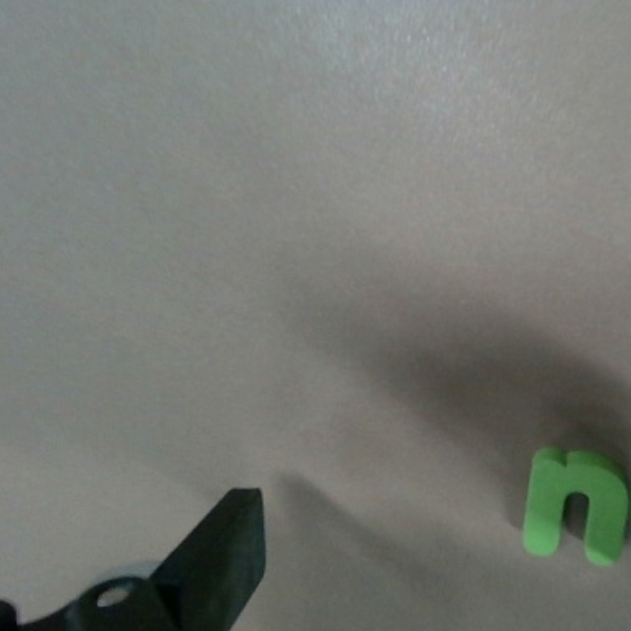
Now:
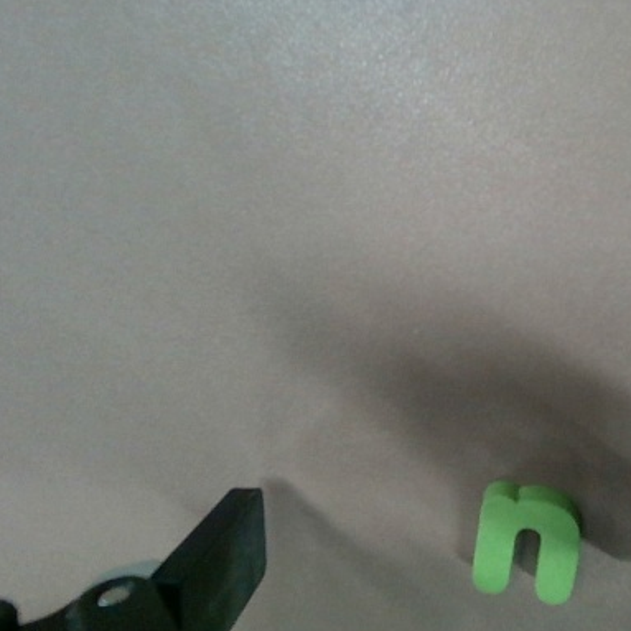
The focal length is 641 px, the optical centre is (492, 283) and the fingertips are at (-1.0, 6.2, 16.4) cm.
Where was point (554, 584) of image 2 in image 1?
[602, 545]
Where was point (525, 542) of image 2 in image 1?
[573, 505]
